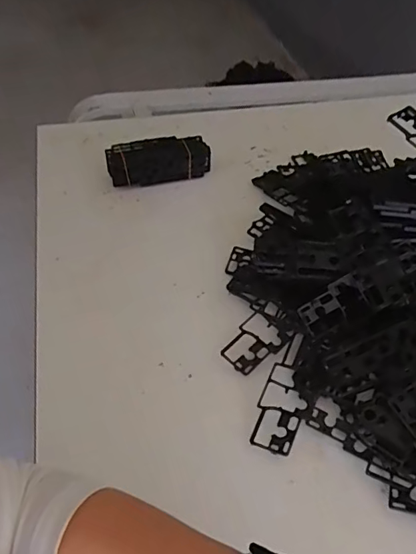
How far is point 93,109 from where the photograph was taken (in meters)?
0.87

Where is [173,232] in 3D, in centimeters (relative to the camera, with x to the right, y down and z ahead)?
(-4.1, -5.3, 59.2)

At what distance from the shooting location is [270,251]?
0.52 metres

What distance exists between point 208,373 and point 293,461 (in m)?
0.11

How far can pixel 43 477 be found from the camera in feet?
1.00

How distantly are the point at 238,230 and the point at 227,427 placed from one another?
0.25 meters

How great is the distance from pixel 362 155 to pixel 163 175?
27.3 cm

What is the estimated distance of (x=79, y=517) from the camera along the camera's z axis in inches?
10.69

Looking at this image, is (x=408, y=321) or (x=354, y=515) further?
(x=408, y=321)

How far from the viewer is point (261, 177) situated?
0.67 m

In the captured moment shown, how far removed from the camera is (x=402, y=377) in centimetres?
39.6

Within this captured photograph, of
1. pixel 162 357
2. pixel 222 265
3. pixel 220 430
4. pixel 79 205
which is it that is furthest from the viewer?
pixel 79 205

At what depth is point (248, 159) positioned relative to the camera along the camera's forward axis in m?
0.70

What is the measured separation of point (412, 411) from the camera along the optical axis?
37.5cm

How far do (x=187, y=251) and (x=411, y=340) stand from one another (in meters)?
0.26

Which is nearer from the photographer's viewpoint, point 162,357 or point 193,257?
point 162,357

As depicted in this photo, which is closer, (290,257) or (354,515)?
(354,515)

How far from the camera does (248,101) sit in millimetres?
952

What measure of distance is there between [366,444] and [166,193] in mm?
399

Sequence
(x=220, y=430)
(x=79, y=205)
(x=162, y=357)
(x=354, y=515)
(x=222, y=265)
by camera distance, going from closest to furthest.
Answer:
(x=354, y=515) < (x=220, y=430) < (x=162, y=357) < (x=222, y=265) < (x=79, y=205)

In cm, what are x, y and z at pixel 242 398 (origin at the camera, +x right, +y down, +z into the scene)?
(3.1, 10.7, 43.3)

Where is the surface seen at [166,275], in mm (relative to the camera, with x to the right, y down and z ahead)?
(-45, -1, 538)

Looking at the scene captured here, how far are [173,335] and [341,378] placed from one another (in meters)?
0.16
